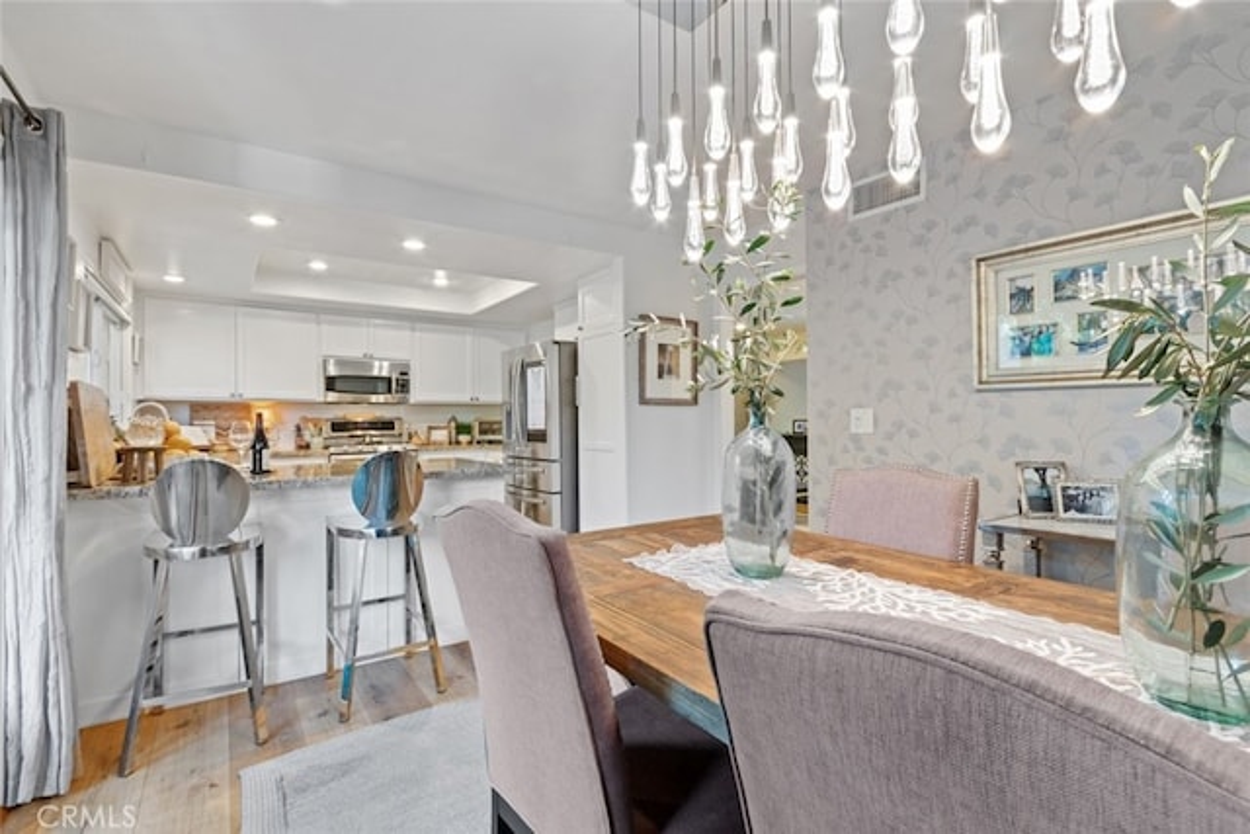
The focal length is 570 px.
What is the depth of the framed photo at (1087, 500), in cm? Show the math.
Endpoints: (1056, 500), (1118, 502)
True size ≈ 22.3 cm
Size in the image = √((1118 - 1056)² + (502 - 500)²) = 62 px
Distance = focal length × true size / size in the image = 570 × 22.3 / 62 = 205.0 cm
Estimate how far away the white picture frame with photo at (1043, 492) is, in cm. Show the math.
Endpoints: (1041, 460), (1041, 516)
True size ≈ 21.3 cm
Size in the image = 516 - 460 = 56 px
Distance = focal length × true size / size in the image = 570 × 21.3 / 56 = 216.8 cm
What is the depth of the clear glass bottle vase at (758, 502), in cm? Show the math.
Endpoints: (756, 403), (756, 578)
True size ≈ 38.3 cm
Size in the image = 578 - 403 = 175 px
Distance = focal length × true size / size in the image = 570 × 38.3 / 175 = 124.7 cm
